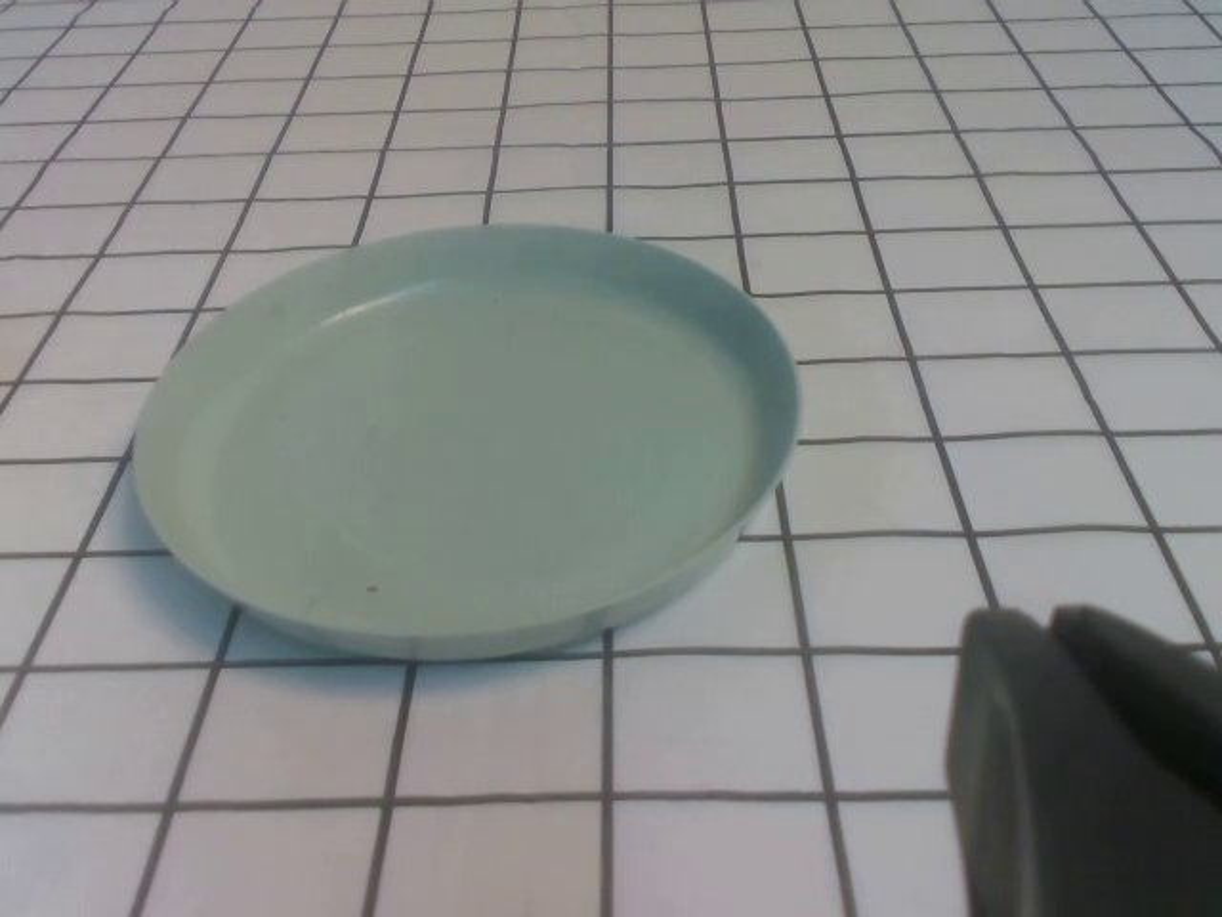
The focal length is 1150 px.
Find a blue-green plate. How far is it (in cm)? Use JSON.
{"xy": [459, 440], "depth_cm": 35.1}
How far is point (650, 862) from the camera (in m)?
0.25
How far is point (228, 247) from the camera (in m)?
0.47
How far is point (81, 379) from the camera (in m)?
0.40
